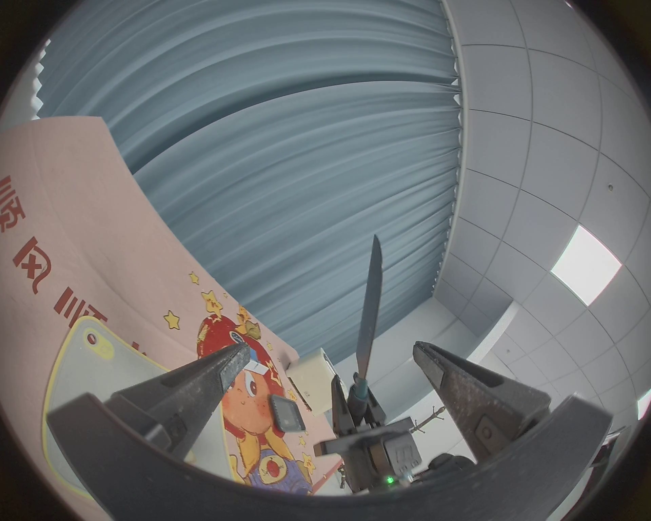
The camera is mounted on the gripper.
**What is the depth value of the toaster seen at (x=312, y=370)? Tell me briefly.**
In this image, the depth of the toaster seen at (x=312, y=370) is roughly 60 cm.

**What is the depth value of the spot at (x=408, y=291)? Tell me briefly.**
In this image, the depth of the spot at (x=408, y=291) is roughly 243 cm.

**What is the depth value of the spot at (x=452, y=297)? Tell me briefly.**
In this image, the depth of the spot at (x=452, y=297) is roughly 260 cm.

